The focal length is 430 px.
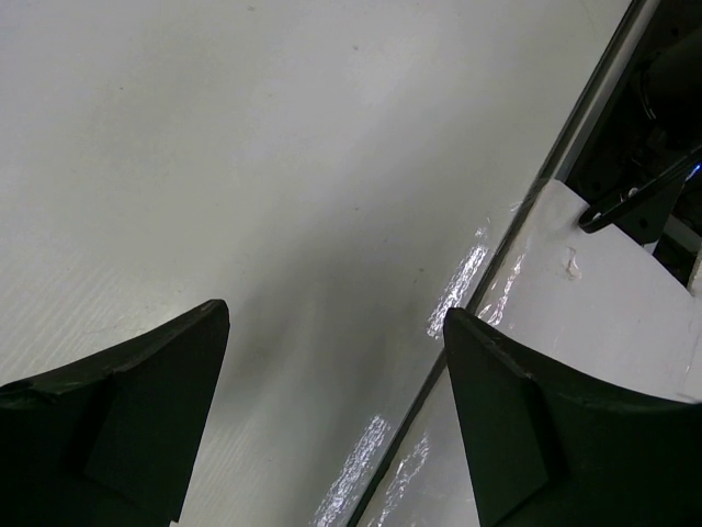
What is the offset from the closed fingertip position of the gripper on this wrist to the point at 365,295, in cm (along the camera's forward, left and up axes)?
(8.3, -1.4, 0.1)

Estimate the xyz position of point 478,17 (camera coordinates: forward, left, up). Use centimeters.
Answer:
(27.5, -8.2, 16.2)

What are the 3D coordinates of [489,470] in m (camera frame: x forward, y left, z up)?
(0.099, -0.032, -0.047)

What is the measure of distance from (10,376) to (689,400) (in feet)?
1.244

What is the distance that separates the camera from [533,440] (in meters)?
0.076

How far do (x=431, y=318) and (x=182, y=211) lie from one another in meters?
0.143

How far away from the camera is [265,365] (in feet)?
0.707

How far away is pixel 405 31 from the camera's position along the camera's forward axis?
0.261 meters

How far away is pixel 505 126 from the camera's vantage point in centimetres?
26.8

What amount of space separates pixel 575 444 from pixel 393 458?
6.98 inches

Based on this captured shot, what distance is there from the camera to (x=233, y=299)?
0.216 meters

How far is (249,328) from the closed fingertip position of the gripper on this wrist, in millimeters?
81

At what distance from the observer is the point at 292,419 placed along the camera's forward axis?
215 millimetres

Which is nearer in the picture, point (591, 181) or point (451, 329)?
point (451, 329)

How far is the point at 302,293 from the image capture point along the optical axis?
0.737ft

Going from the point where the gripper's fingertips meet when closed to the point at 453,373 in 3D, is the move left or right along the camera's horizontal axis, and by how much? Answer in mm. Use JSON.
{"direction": "right", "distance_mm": 38}

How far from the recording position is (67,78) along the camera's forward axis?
0.696ft

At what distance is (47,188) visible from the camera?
0.203 meters

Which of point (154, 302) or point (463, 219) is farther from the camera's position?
point (463, 219)

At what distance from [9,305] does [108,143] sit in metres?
0.088

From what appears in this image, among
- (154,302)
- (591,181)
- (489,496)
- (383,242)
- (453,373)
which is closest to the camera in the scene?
(489,496)

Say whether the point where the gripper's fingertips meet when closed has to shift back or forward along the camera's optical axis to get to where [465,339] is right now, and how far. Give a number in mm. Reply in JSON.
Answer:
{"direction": "back", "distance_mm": 29}

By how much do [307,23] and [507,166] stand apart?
14.6 centimetres

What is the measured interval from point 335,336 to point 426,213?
87mm

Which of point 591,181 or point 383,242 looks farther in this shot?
point 591,181

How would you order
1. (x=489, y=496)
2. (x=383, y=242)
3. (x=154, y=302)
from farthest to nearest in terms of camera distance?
(x=383, y=242), (x=154, y=302), (x=489, y=496)

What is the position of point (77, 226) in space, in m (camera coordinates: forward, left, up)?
(0.204, 0.131, 0.020)
